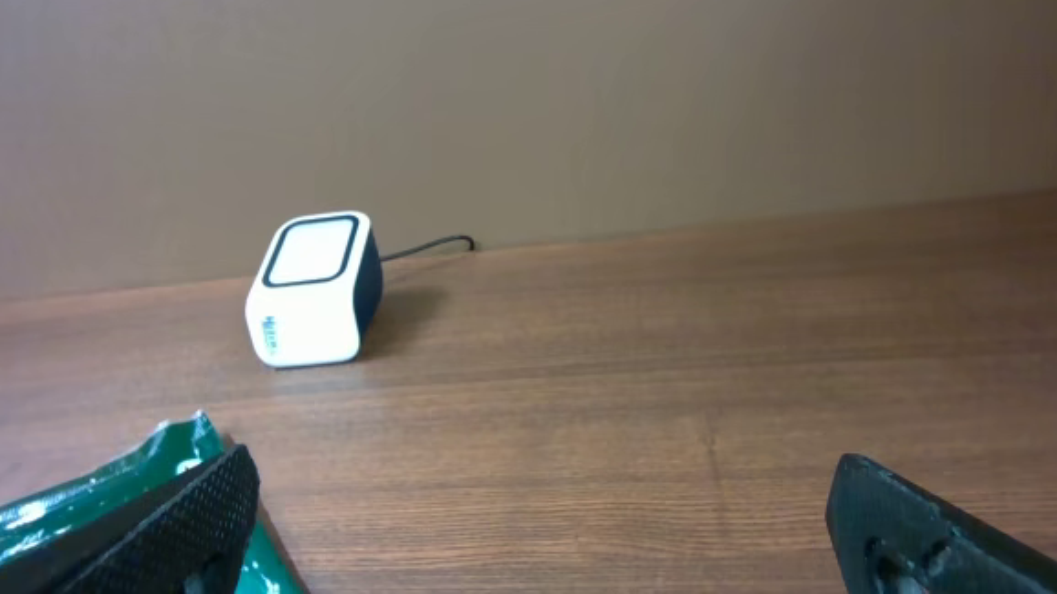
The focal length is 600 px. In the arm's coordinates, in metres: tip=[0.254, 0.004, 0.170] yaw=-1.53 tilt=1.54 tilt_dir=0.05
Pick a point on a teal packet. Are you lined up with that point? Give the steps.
Teal packet: at (33, 519)
Going straight down, the gripper lands: below the picture
Gap right in the picture ~ -0.312 m
Gap up in the picture ~ 0.162 m
Picture right, in the arm's axes = (cos(yaw), sin(yaw)) = (cos(-1.53), sin(-1.53)) = (0.041, -0.999)
Picture up, in the arm's axes = (-sin(yaw), cos(yaw)) = (0.999, 0.041)
Move = gap right * picture right + gap up * picture up = -0.312 * (0.041, -0.999) + 0.162 * (0.999, 0.041) = (0.149, 0.318) m
Target = tip + move = (0.254, 0.004) + (0.149, 0.318) = (0.403, 0.322) m
Length of the move = sqrt(0.149**2 + 0.318**2) = 0.351 m
Lined up (within 0.02 m)? 0.351 >= 0.02, so no
